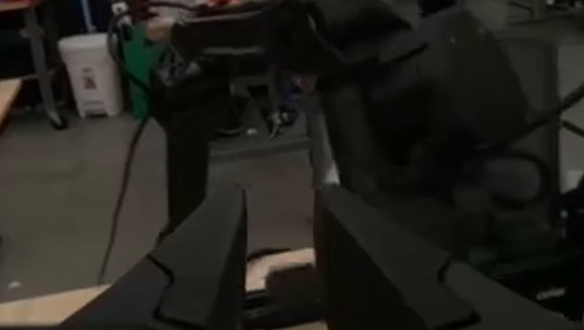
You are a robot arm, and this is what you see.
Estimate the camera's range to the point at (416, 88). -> 37cm
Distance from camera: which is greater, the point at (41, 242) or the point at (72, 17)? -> The point at (72, 17)
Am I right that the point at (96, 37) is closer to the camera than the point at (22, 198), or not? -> No
